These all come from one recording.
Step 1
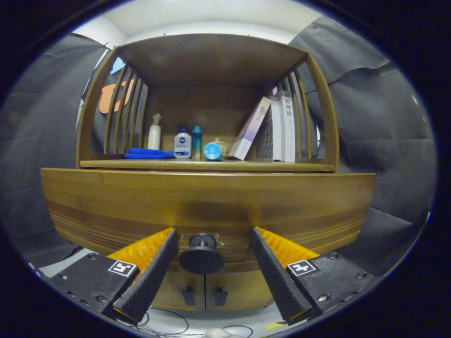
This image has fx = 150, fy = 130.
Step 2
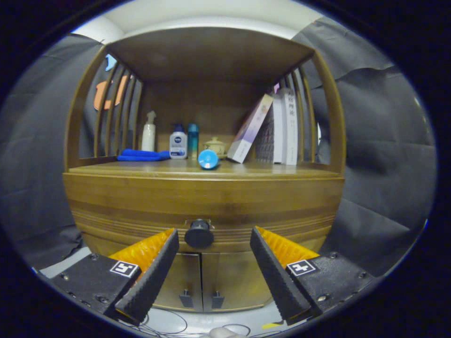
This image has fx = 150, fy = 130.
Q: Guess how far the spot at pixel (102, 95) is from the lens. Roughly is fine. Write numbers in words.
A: twenty-six centimetres
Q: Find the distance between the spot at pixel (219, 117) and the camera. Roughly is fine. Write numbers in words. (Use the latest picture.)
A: sixty-three centimetres
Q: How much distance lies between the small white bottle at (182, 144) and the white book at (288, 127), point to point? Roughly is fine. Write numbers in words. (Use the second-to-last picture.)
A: forty centimetres
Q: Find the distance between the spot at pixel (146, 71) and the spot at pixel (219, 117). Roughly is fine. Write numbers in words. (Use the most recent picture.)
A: thirty-nine centimetres
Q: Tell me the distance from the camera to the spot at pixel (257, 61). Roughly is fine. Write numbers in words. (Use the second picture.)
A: thirty-five centimetres
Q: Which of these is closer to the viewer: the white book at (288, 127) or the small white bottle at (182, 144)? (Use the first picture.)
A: the white book
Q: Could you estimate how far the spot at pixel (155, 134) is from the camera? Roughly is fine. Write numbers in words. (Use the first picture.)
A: fifty-six centimetres
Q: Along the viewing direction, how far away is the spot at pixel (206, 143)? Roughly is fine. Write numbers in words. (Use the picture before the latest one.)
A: sixty-four centimetres
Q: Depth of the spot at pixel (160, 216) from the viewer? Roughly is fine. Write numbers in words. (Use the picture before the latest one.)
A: fifteen centimetres
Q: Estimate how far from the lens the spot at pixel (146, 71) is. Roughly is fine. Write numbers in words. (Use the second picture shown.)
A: thirty-seven centimetres
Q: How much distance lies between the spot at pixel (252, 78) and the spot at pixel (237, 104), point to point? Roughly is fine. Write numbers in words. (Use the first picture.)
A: seventeen centimetres
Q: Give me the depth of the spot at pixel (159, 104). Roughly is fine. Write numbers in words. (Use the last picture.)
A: fifty-eight centimetres
